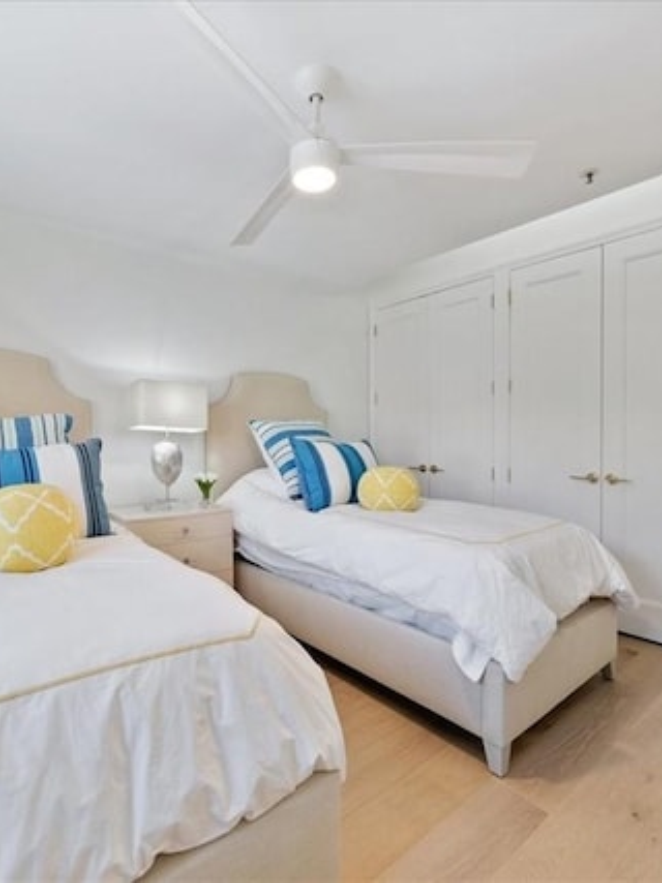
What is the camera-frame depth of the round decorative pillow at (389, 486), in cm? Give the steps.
Edges: (356, 490), (421, 490)
Actual size across the view ≈ 32.8 cm
Apparent size = 421 - 356 = 65 px
Focal length ≈ 490 px
Depth = focal length × actual size / apparent size = 490 × 32.8 / 65 = 247.3 cm
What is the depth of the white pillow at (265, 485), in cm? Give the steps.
Edges: (239, 478), (293, 499)
Actual size across the view ≈ 34.1 cm
Apparent size = √((293 - 239)² + (499 - 478)²) = 58 px
Depth = focal length × actual size / apparent size = 490 × 34.1 / 58 = 288.1 cm
